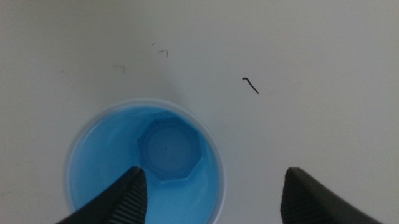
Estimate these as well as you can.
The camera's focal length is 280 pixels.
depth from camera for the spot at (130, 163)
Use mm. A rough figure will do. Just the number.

200

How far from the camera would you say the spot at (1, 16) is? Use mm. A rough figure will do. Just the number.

218

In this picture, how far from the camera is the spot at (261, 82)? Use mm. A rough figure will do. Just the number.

206

